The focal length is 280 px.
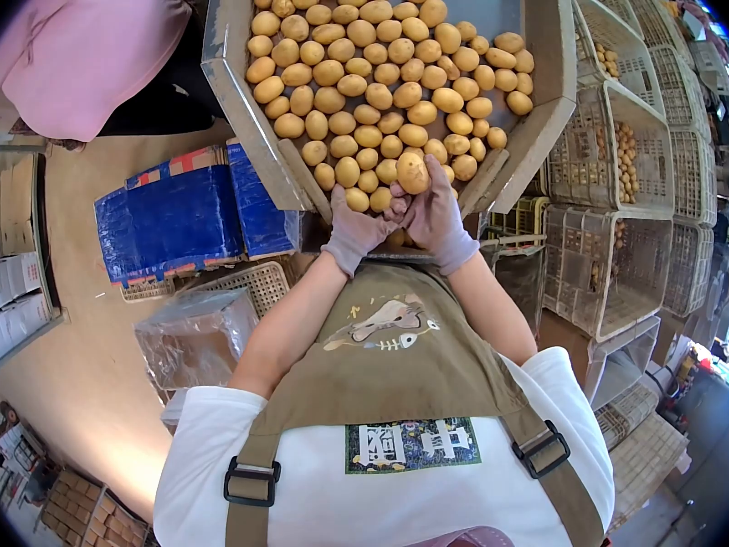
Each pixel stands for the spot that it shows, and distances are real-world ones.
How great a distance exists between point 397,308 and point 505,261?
66.6cm

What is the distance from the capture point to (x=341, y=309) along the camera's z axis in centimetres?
40.3

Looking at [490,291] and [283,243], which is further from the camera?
[283,243]

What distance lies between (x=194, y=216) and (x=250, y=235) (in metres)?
0.244

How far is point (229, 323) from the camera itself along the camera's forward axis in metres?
0.758

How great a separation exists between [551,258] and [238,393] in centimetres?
92.9

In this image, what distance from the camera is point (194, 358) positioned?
0.826 meters

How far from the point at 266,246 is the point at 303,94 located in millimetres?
553

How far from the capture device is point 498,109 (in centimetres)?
42.3

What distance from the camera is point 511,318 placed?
33.0 cm

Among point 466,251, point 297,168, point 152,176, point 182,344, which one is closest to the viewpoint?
point 466,251

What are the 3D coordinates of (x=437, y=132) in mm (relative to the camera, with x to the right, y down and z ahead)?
(131, -254, 452)

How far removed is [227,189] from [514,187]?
0.865 metres

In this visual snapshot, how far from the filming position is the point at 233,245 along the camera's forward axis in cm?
90.1

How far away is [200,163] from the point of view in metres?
0.790

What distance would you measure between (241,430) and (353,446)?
0.101 meters

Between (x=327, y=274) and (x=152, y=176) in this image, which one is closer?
(x=327, y=274)

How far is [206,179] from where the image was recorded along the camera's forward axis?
81.9 cm

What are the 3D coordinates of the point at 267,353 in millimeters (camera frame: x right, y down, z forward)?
(-122, 100, 330)

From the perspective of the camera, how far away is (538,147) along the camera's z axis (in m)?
0.364

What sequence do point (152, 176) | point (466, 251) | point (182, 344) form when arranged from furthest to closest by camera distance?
point (182, 344) > point (152, 176) > point (466, 251)

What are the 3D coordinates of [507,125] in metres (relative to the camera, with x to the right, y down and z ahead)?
(0.281, -0.290, 0.445)

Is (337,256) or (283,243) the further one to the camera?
(283,243)
